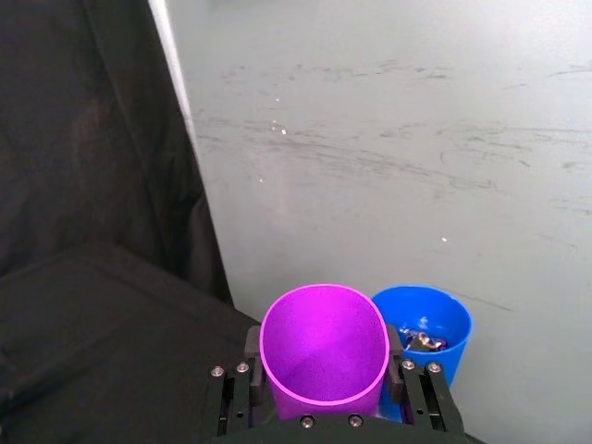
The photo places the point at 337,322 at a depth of 17 centimeters.
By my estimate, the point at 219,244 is 103 centimeters from the camera.
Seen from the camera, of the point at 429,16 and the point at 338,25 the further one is the point at 338,25.
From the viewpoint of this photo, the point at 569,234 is 44 centimeters away.
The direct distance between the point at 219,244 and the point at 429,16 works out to 76 centimeters.
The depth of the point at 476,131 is 46 centimeters.
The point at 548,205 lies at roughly 44 centimeters from the camera.
